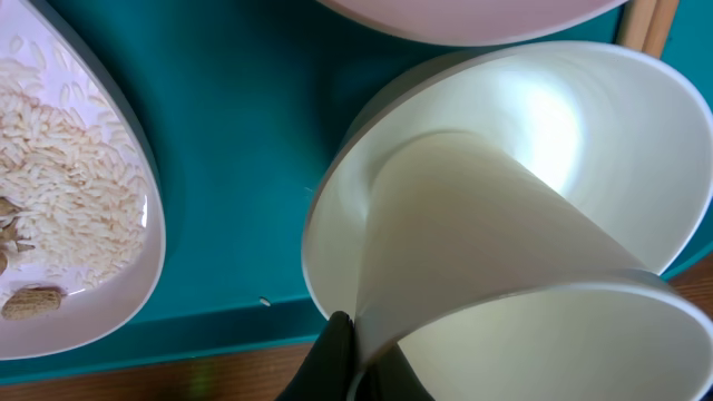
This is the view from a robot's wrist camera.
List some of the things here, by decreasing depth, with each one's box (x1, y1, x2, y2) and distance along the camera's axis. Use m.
1. white bowl: [0, 0, 166, 360]; 0.164 m
2. brown nut: [1, 288, 62, 321]; 0.160 m
3. white rice: [0, 59, 147, 287]; 0.133 m
4. teal tray: [0, 0, 453, 384]; 0.126 m
5. wooden chopstick: [643, 0, 680, 58]; 0.118 m
6. white rice: [23, 82, 43, 96]; 0.112 m
7. white rice: [30, 42, 47, 70]; 0.107 m
8. white bowl: [303, 42, 713, 316]; 0.107 m

